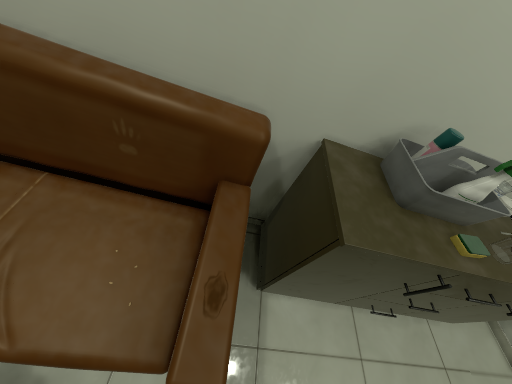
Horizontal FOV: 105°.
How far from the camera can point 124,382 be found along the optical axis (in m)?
0.797

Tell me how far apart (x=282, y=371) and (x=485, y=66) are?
1.407 m

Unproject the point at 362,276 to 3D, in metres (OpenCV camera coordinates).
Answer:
(0.399, 0.317, 0.745)

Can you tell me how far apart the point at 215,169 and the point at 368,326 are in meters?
1.342

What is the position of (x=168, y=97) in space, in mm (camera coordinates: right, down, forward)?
(-262, -283, 596)

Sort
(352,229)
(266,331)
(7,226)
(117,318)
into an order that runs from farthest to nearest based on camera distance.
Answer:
1. (266,331)
2. (7,226)
3. (117,318)
4. (352,229)

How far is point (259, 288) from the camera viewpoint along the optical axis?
3.673 ft

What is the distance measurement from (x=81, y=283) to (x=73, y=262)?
0.253 feet

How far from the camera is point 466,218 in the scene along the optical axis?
2.256 feet

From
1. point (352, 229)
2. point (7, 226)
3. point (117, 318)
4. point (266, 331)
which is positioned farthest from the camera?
point (266, 331)

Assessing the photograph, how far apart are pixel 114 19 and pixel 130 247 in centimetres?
70.6

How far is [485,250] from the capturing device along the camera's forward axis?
2.094 ft

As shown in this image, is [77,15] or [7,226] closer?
[77,15]

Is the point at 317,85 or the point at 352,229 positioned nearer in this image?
the point at 352,229

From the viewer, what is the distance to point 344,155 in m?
0.766

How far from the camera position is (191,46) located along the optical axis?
0.598m

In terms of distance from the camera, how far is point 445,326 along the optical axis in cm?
140.0

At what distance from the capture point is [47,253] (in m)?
0.634

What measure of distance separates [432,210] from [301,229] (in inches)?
17.36

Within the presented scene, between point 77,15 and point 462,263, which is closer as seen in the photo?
point 77,15

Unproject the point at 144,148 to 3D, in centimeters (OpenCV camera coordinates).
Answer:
(-38.4, -15.0, 68.4)

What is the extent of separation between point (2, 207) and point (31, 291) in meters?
0.322

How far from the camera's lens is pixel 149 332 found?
1.969 feet
